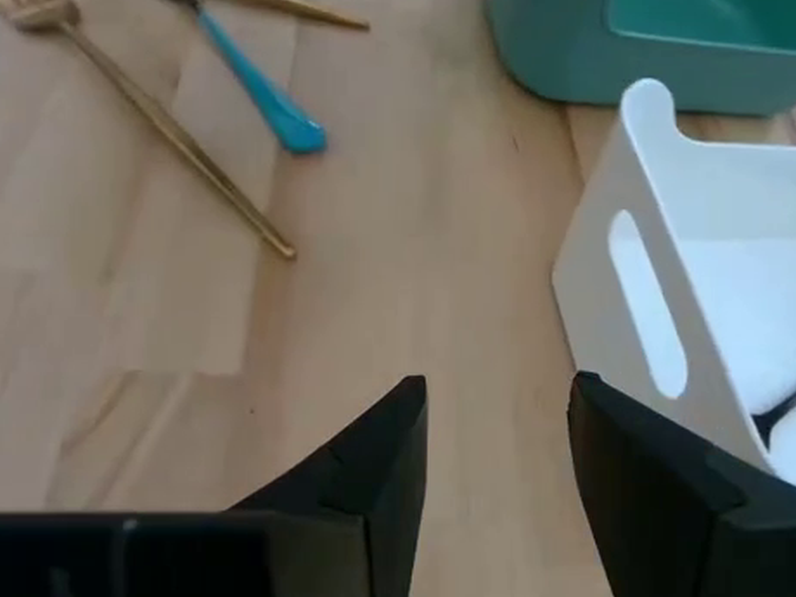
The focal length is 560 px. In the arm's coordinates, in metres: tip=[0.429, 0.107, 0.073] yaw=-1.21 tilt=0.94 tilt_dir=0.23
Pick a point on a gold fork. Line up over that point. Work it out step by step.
Gold fork: at (144, 102)
Going straight down, the gripper lands at: (436, 496)
Gap right in the picture ≈ -0.128 m
Gap up in the picture ≈ 0.150 m
Picture right, in the arm's axes = (cos(yaw), sin(yaw)) = (cos(-1.21), sin(-1.21)) = (0.353, -0.936)
Picture up, in the arm's axes = (-sin(yaw), cos(yaw)) = (0.936, 0.353)
Move = gap right × picture right + gap up × picture up = -0.128 × (0.353, -0.936) + 0.150 × (0.936, 0.353) = (0.095, 0.173) m
Target = tip + move = (0.429, 0.107) + (0.095, 0.173) = (0.524, 0.280) m
Distance to move = √(0.095² + 0.173²) = 0.197 m
Lined up before the move (within 0.02 m)? 0.197 ≥ 0.02, so no
